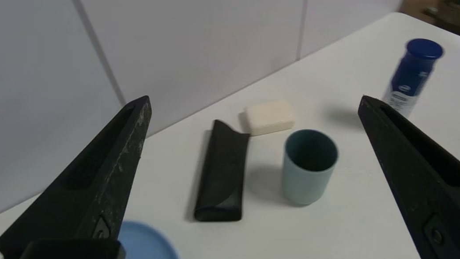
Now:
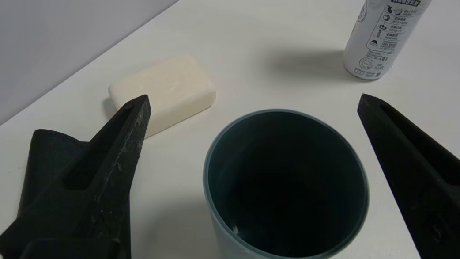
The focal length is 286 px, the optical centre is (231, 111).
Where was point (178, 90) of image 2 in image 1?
[277, 116]
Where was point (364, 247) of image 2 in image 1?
[348, 207]
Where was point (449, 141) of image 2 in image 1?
hidden
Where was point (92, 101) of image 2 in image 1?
[232, 112]
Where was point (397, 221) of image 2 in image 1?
[370, 203]
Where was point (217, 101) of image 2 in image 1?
[295, 127]
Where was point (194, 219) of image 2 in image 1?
[272, 174]
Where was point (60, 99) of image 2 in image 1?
[218, 108]
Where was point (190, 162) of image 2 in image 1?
[275, 151]
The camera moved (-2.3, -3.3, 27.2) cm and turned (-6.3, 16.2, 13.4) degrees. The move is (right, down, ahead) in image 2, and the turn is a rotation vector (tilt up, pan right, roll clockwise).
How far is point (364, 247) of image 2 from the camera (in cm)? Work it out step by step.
In image 1: (348, 207)
Lens distortion: small
Without the rotation = (348, 207) rotated by (6.3, -16.2, -13.4) degrees = (273, 150)
Disparity in y = 150 - 247 = -97 px
Pixels from centre = 150 - 111 = 39 px
Depth = (focal length * move down - pixels from centre * move ahead) / disparity = (286 * (-3.3) - 39 * 27.2) / (-97) = (-943.8 - 1060.8) / (-97) = -2004.6 / (-97) = 20.7 cm
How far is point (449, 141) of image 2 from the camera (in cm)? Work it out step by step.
In image 1: hidden, so can't triangulate
Depth by eye ~ 25.7 cm
